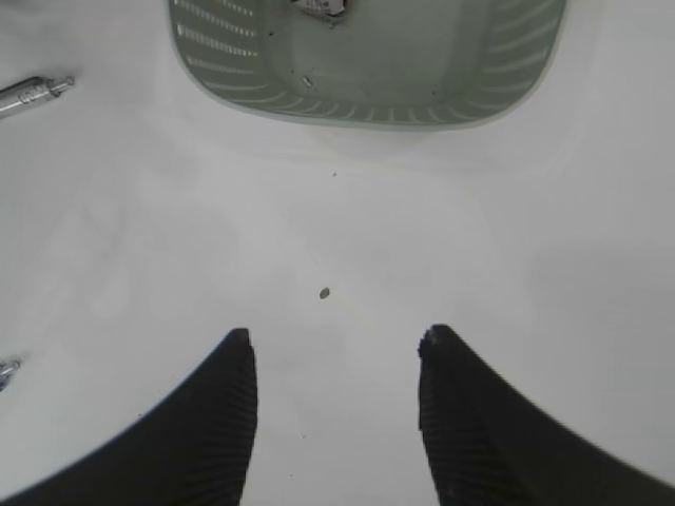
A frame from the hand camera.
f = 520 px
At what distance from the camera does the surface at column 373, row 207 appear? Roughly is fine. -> About 30cm
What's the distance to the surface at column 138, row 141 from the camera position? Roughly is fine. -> About 31cm
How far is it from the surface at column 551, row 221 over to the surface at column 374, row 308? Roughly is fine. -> About 11cm
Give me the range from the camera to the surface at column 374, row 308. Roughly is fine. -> About 31cm
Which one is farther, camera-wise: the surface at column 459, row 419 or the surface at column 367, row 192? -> The surface at column 367, row 192
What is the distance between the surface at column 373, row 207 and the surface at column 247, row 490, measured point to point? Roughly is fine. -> About 20cm
